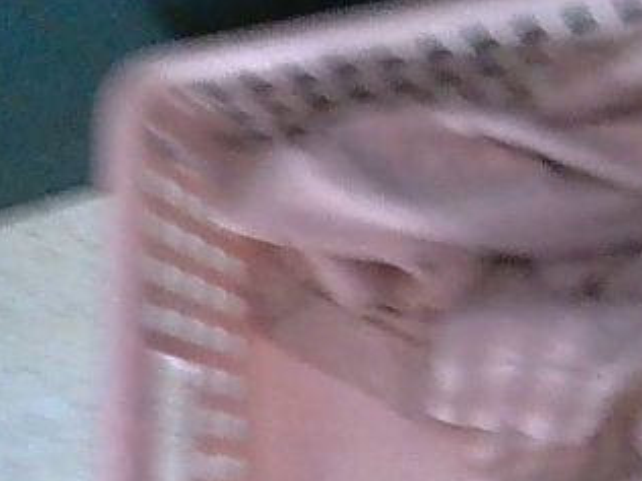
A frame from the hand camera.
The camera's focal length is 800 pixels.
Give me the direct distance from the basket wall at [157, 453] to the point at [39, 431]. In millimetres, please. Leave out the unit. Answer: 120
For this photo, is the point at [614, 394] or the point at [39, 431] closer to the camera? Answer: point at [614, 394]
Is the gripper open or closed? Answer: I can't tell, because no gripper fingers are clearly visible in the photo.
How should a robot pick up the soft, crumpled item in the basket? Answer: Pinch a raised fold gently and lift it slowly so it doesn't snag on the slotted sides.
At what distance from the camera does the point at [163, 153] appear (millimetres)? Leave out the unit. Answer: 264
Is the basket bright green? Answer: No, it's pink.
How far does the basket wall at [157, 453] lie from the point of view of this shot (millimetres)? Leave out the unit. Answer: 234
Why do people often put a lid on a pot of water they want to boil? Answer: To trap heat so it boils faster.
